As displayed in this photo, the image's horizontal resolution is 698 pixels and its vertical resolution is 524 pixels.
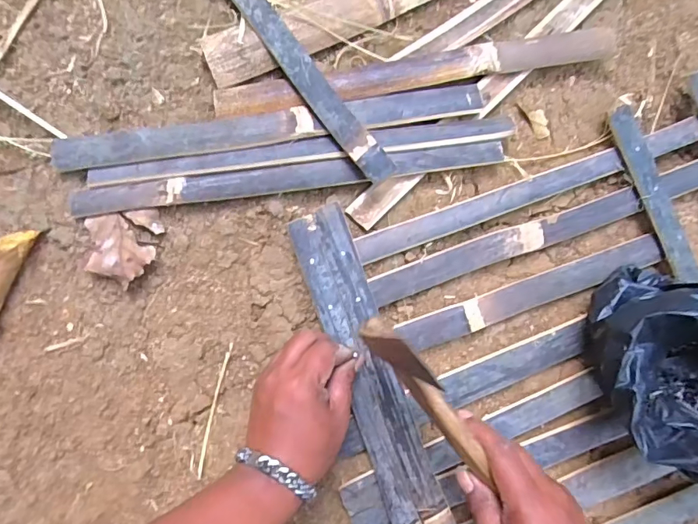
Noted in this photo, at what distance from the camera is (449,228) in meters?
0.447

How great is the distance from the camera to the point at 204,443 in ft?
1.411

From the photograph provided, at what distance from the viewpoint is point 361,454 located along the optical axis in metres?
0.440

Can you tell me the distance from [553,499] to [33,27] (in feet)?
1.944

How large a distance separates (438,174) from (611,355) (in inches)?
8.78

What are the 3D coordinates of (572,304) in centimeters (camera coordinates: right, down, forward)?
(22.4, 4.2, 46.7)

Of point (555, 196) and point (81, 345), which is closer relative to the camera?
point (81, 345)

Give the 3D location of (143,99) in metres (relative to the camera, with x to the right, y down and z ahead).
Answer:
(-0.197, -0.156, 0.448)

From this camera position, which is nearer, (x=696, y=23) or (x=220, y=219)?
(x=220, y=219)

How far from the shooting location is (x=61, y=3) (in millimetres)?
444

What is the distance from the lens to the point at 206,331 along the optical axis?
0.438m

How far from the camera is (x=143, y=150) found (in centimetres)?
42.3

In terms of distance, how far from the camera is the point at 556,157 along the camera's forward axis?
47.6 centimetres

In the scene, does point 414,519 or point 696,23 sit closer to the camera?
point 414,519

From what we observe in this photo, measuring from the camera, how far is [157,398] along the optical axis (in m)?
0.431

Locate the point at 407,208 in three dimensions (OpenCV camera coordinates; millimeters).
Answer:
(58, -53, 460)

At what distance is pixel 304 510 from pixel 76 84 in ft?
1.486

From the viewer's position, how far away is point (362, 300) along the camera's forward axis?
1.406ft

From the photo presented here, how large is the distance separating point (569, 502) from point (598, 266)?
229 millimetres

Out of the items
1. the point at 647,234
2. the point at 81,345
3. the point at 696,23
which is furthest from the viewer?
the point at 696,23

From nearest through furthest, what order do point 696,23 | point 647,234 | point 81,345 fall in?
point 81,345 → point 647,234 → point 696,23

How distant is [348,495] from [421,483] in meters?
0.068

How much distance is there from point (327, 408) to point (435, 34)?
0.370 metres
